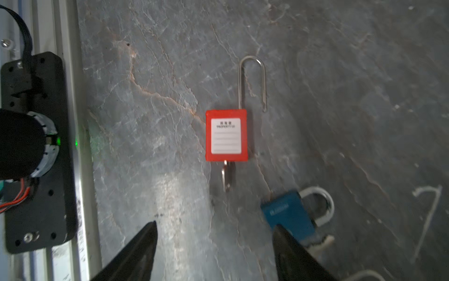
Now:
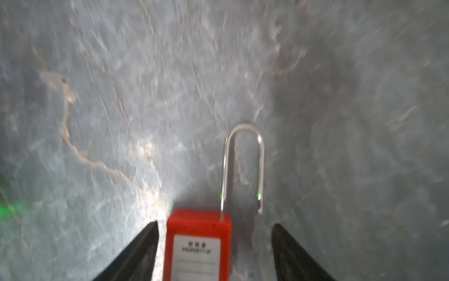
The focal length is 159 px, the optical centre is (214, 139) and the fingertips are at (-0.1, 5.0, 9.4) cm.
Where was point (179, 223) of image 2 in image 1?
[213, 112]
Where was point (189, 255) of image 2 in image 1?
[221, 129]
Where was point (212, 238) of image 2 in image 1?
[235, 118]
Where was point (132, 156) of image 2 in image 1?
[177, 87]
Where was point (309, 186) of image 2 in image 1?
[298, 93]
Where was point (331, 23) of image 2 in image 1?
out of view
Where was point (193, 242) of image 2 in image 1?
[223, 121]
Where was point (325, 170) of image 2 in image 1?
[308, 81]
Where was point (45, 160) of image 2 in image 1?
[120, 95]
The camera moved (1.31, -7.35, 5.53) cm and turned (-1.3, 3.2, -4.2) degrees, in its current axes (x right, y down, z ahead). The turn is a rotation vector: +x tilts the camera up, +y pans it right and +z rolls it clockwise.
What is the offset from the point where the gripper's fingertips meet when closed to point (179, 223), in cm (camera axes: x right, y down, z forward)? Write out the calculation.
In image 1: (213, 112)
Lens distortion: small
With the camera's turn undone = (213, 112) rotated by (1.3, -3.2, 4.2) degrees = (206, 108)
Parallax in y = 108 - 223 = -115 px
Pixels from centre = 108 - 139 = -31 px
Depth = (focal length × move down - pixels from centre × move ahead) / parallax = (159 × (-7.35) - (-31) × 5.53) / (-115) = (-1168.65 - (-171.43)) / (-115) = -997.22 / (-115) = 8.7 cm
Right of the camera ≈ -1.9 cm
Down from the camera ≈ 4.3 cm
From the fingertips = (right, down, depth) - fingertips = (-1.9, 4.3, 8.7) - (-0.1, 5.0, 9.4) = (-1.8, -0.7, -0.7) cm
Would the fingertips close on that exact spot? maybe
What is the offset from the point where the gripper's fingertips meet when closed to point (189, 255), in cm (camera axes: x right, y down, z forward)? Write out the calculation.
In image 1: (221, 129)
Lens distortion: small
With the camera's turn undone = (221, 129) rotated by (1.3, -3.2, 4.2) degrees = (213, 126)
Parallax in y = 126 - 255 = -129 px
Pixels from centre = 126 - 139 = -13 px
Depth = (focal length × move down - pixels from centre × move ahead) / parallax = (159 × (-7.35) - (-13) × 5.53) / (-129) = (-1168.65 - (-71.89)) / (-129) = -1096.76 / (-129) = 8.5 cm
Right of the camera ≈ -1.3 cm
Down from the camera ≈ 5.8 cm
From the fingertips = (right, down, depth) - fingertips = (-1.3, 5.8, 8.5) - (-0.1, 5.0, 9.4) = (-1.2, 0.8, -0.9) cm
Would the fingertips close on that exact spot? yes
